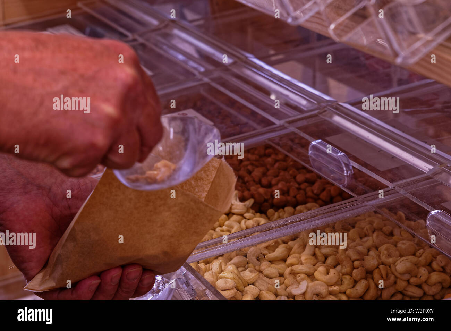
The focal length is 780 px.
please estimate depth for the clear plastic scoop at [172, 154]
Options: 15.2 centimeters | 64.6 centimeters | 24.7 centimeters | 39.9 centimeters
64.6 centimeters
